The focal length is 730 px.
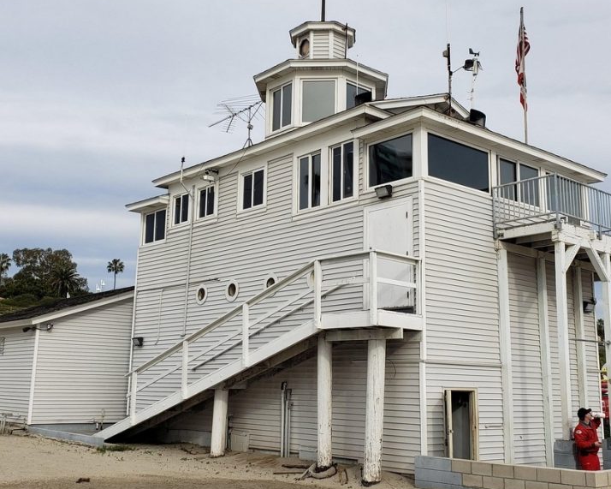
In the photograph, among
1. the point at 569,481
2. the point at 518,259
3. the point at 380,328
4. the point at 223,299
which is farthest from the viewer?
the point at 223,299

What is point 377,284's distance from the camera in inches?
531

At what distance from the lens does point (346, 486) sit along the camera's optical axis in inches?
514

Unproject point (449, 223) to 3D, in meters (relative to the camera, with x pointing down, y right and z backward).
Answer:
(-0.43, 2.92, -14.60)

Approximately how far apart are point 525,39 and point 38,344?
1634cm

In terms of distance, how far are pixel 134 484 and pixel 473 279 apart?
24.5 feet

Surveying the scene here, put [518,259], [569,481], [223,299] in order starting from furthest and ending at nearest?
[223,299] > [518,259] > [569,481]

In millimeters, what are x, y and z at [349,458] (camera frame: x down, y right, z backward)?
(4278, 891, -14741)

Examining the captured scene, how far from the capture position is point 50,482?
13.0m

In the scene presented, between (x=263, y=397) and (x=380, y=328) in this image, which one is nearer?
(x=380, y=328)

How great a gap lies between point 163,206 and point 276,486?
1148cm

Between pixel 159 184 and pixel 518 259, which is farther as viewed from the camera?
pixel 159 184

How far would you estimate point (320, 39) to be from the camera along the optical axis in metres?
21.0

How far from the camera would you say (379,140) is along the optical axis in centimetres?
1550

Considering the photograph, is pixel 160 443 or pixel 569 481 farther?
pixel 160 443

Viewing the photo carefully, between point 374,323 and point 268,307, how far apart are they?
4.96 meters

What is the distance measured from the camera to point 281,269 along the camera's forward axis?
17.3 meters

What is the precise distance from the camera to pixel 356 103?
56.9ft

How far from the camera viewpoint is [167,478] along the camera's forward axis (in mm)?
13764

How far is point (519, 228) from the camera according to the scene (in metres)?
14.9

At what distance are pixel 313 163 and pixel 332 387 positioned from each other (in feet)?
17.2

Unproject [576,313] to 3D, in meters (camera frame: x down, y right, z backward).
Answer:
(1.65, 6.42, -16.98)

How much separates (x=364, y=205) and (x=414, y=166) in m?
1.54
